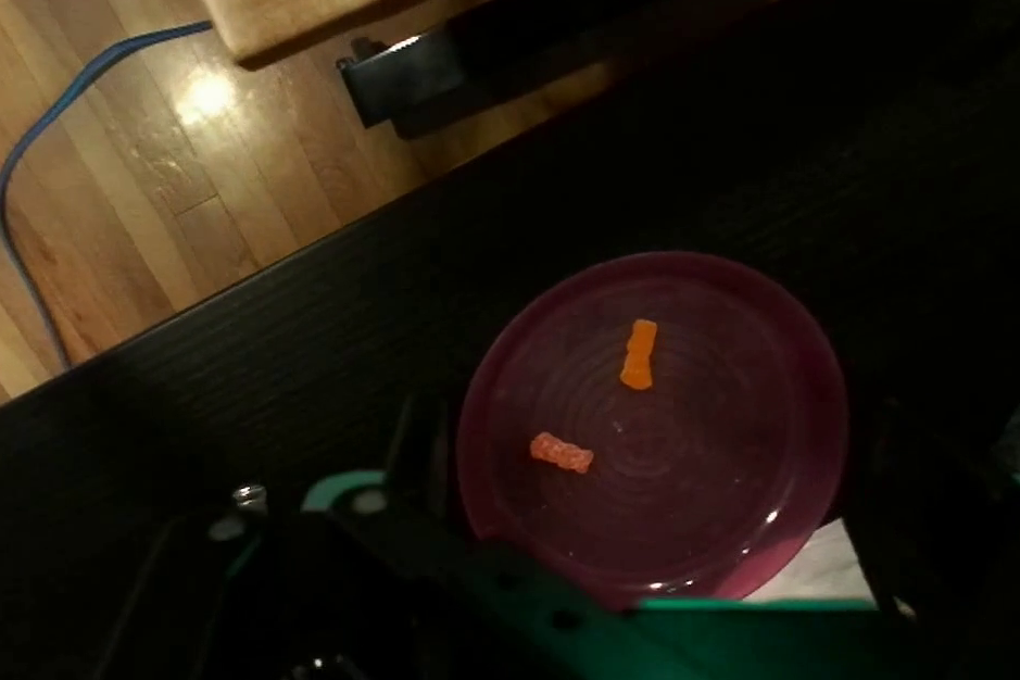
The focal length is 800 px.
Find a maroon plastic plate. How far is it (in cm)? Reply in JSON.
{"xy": [695, 507], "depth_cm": 39.9}
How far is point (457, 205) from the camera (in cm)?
35.9
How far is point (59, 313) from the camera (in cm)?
108.9
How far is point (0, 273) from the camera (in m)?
1.073
